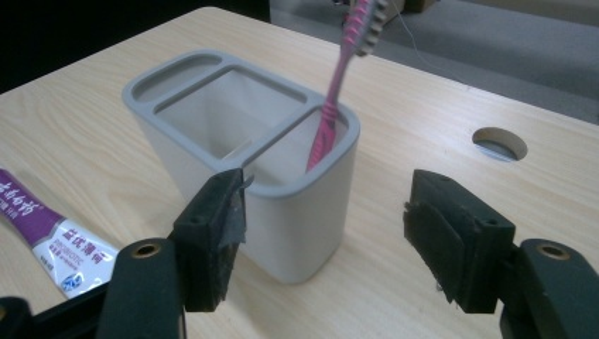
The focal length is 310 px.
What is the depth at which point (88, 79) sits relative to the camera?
41.9 centimetres

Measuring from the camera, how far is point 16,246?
25.4 centimetres

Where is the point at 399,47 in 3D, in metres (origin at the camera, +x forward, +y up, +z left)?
(1.663, 0.663, -0.544)

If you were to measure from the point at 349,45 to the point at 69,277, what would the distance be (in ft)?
0.81

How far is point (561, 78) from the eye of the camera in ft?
4.64

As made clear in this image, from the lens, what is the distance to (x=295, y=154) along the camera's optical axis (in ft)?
0.65

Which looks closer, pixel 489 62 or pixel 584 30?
pixel 489 62

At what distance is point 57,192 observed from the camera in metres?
0.29

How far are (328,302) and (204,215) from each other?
170 mm

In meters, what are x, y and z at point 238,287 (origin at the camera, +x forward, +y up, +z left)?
(0.223, -0.086, 0.044)

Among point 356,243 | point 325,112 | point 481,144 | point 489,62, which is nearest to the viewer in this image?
point 325,112

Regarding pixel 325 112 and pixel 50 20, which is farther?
pixel 50 20

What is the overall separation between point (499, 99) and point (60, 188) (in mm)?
475

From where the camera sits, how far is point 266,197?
0.14 m

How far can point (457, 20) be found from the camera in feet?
6.06

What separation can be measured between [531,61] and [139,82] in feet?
6.21

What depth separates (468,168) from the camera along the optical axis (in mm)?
286

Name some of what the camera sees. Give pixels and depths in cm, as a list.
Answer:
- pink toothbrush [324, 132]: 17.4 cm
- grey holder [283, 212]: 14.6 cm
